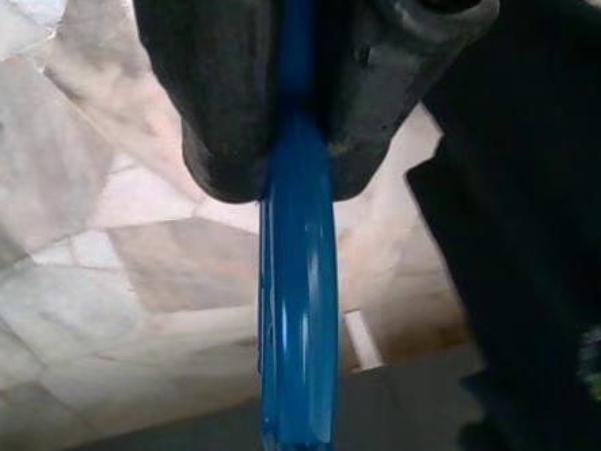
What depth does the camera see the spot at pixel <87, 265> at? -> 100.3 cm.
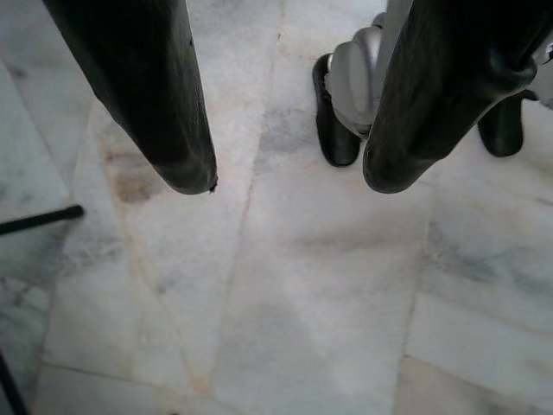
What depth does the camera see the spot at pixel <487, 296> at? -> 58.5 cm.
